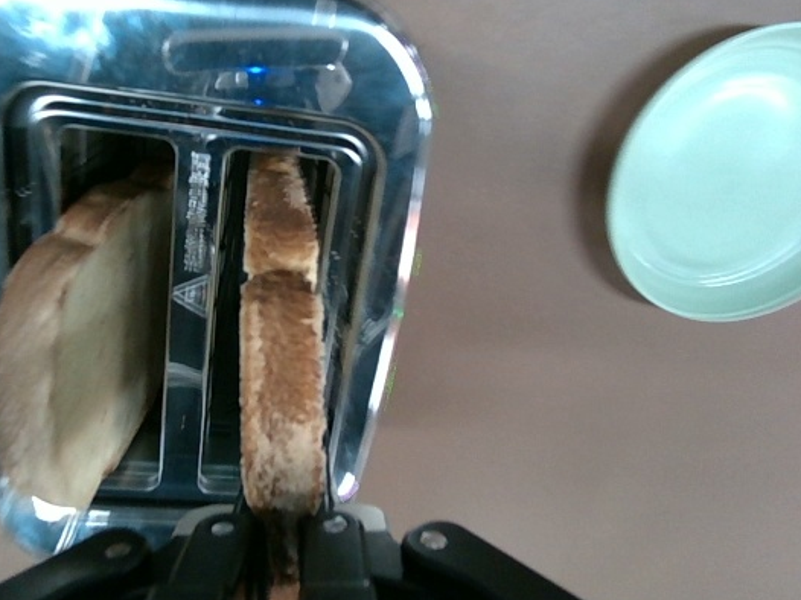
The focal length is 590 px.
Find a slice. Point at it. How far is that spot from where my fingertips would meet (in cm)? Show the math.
Where the fingertips would meet: pixel (292, 481), depth ≈ 16.4 cm
Slice: pixel (78, 323), depth ≈ 17.9 cm
Forward = object depth - fingertip depth = 17.9 - 16.4 = 1.5 cm
Right of the fingertips ≈ -6.6 cm
Down from the fingertips ≈ -4.2 cm
Total distance = sqrt(forward^2 + right^2 + down^2) = sqrt(1.5^2 + (-6.6)^2 + (-4.2)^2) = 8.0 cm
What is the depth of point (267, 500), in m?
0.119
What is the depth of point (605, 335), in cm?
44.6
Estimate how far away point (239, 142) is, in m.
0.187
